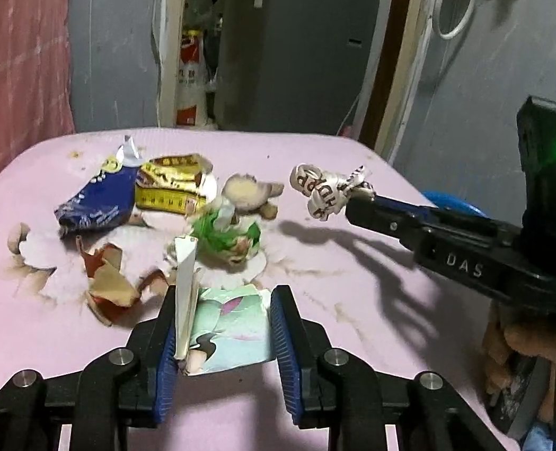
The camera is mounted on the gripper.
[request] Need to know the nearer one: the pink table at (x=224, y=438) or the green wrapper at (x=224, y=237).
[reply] the pink table
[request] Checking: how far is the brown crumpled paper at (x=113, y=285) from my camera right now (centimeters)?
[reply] roughly 15.0 cm
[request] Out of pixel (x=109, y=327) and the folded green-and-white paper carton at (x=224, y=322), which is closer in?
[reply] the folded green-and-white paper carton at (x=224, y=322)
